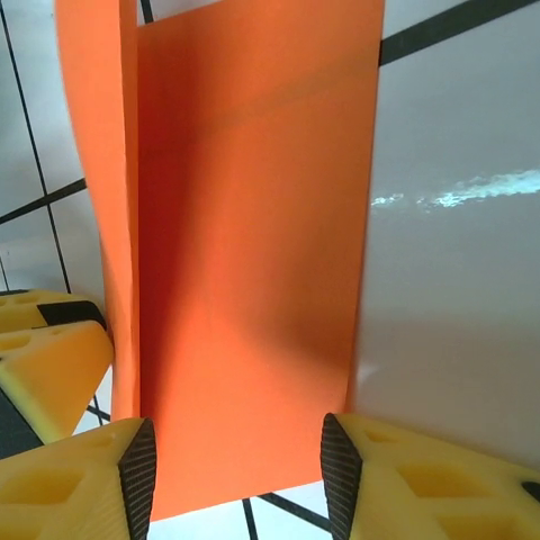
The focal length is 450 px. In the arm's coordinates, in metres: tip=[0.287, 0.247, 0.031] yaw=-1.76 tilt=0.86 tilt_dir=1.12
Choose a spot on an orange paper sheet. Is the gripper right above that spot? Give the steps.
Orange paper sheet: at (258, 90)
Going straight down, the gripper lands at: (299, 404)
Error right in the image ~ -0.011 m
Error up in the image ~ 0.071 m
Image right, in the arm's axes = (cos(yaw), sin(yaw)) = (cos(-1.76), sin(-1.76)) = (-0.188, -0.982)
Image up, in the arm's axes = (-sin(yaw), cos(yaw)) = (0.982, -0.188)
Move = error right * image right + error up * image up = -0.011 * (-0.188, -0.982) + 0.071 * (0.982, -0.188) = (0.072, -0.003) m
New position = tip + move = (0.287, 0.247) + (0.072, -0.003) = (0.359, 0.244) m
Distance to move = sqrt(0.072**2 + (-0.003)**2) = 0.072 m
Lined up (within 0.02 m)? 0.072 >= 0.02, so no
